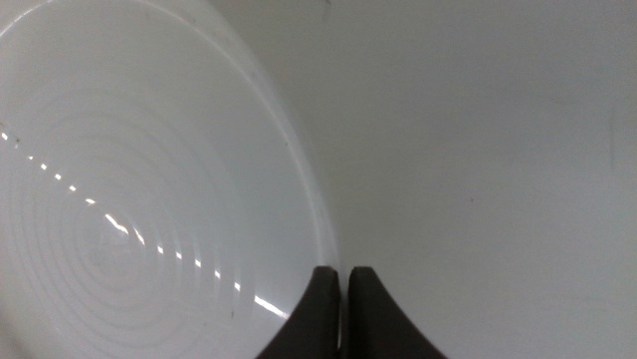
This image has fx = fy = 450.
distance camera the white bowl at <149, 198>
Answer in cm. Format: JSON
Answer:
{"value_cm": 14.7}
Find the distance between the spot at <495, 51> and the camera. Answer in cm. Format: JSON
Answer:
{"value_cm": 15.1}
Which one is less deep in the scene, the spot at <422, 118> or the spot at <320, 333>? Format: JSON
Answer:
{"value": "spot at <320, 333>"}
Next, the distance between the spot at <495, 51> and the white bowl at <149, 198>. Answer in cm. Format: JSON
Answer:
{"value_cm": 12.4}
